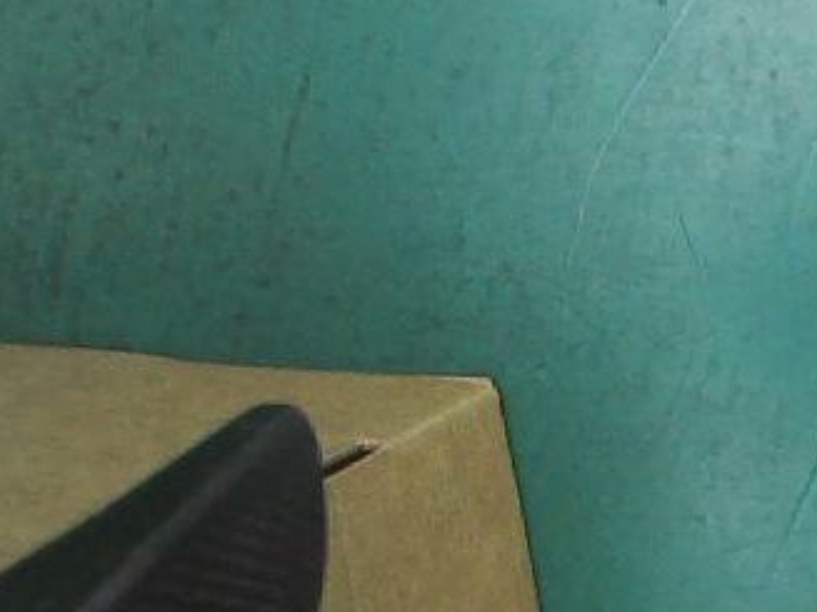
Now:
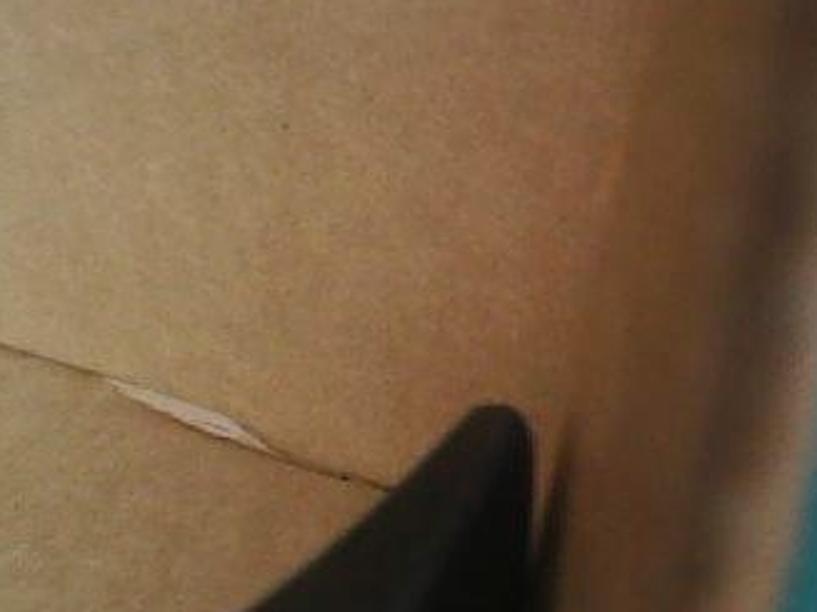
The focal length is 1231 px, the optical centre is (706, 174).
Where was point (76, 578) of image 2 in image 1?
hidden
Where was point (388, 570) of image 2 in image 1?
on the gripper
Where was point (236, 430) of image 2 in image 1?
hidden
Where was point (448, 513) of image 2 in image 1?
on the gripper
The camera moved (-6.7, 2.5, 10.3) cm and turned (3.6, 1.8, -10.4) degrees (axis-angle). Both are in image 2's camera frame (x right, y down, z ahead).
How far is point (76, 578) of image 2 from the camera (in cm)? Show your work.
In image 1: hidden, so can't triangulate
Estimated depth ≈ 19.2 cm
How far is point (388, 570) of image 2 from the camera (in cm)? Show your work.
In image 1: it moves with the camera, so can't triangulate
Estimated depth ≈ 8.7 cm
